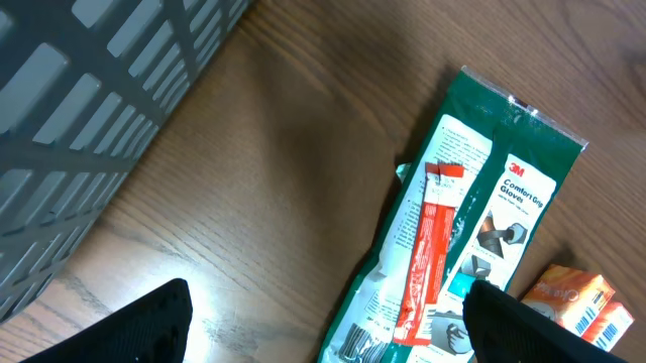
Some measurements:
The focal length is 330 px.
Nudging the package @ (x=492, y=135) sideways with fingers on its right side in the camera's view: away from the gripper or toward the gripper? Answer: Toward the gripper
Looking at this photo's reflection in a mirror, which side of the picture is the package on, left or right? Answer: Left
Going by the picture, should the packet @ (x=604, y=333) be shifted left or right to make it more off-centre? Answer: Right
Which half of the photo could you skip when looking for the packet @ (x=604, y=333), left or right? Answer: Left
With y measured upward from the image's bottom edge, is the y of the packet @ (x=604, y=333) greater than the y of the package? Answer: No
